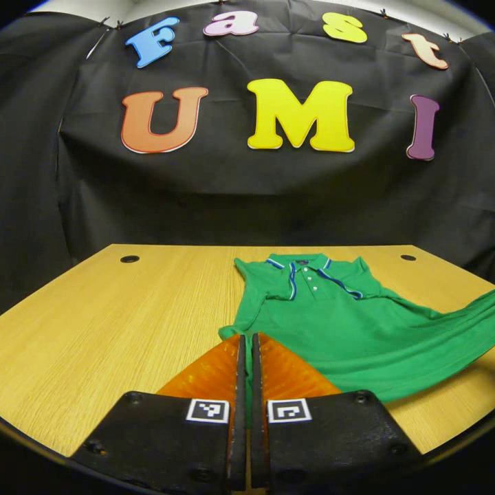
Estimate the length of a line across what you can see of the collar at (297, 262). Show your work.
Actual size ≈ 16.4 cm
Opposite edges: (267, 262), (331, 262)
Apparent size = 331 - 267 = 64 px
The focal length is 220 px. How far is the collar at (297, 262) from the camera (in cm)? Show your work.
Depth = focal length × actual size / apparent size = 220 × 16.4 / 64 = 56.4 cm
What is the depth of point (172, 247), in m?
0.684
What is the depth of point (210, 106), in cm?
56.4
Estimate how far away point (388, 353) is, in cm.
21.4
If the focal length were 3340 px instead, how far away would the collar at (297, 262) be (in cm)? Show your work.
Depth = focal length × actual size / apparent size = 3340 × 16.4 / 64 = 855.9 cm
